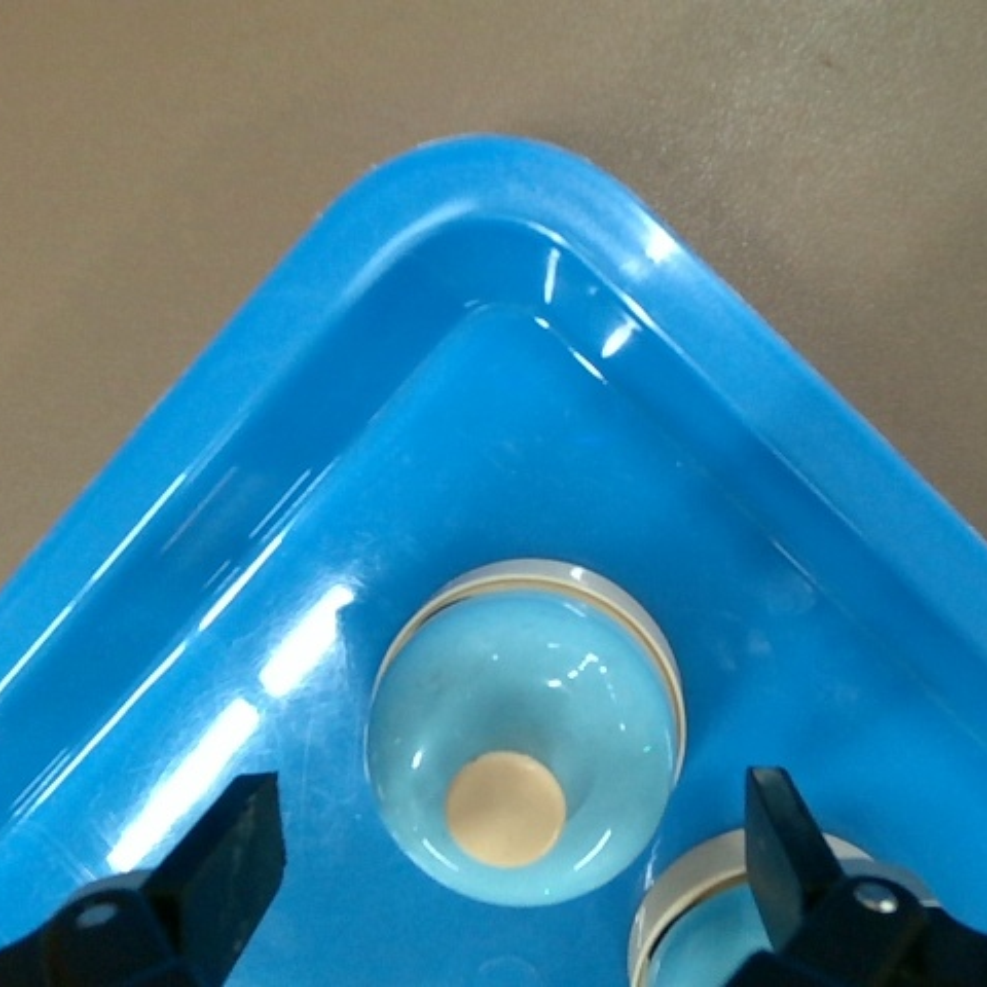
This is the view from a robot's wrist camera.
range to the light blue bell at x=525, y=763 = 0.134 metres
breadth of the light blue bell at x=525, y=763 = 0.058 metres
